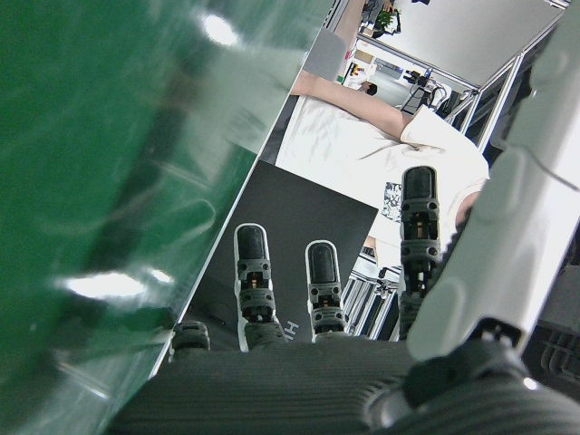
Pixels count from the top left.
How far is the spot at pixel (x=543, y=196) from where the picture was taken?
6.9 cm
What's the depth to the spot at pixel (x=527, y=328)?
6.8 cm
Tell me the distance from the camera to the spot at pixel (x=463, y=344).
6.9 cm
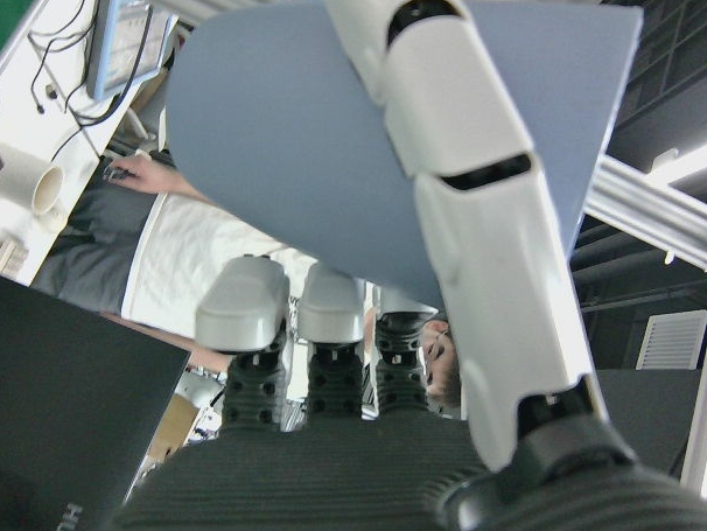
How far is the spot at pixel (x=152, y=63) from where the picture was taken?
121.9 cm
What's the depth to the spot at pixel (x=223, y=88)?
12.3 cm
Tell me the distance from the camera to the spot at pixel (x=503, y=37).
10.3 cm
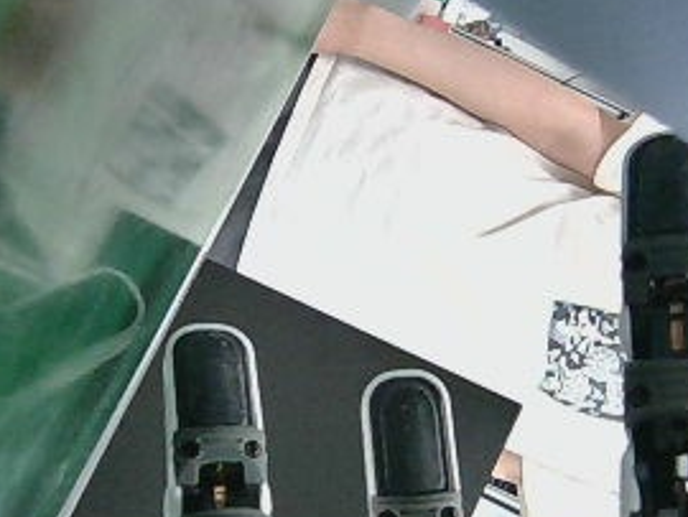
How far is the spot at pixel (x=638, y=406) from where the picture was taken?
17.6 cm
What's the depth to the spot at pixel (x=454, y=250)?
122.7 cm
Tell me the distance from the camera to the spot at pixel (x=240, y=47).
18.0 cm
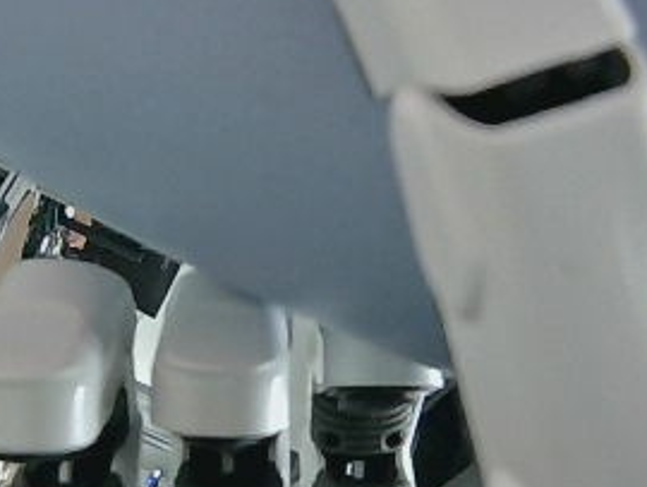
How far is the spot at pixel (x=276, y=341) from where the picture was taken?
16.7 cm
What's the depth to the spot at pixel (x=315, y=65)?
11.1 cm
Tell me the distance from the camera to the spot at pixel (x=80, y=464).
16.3 cm
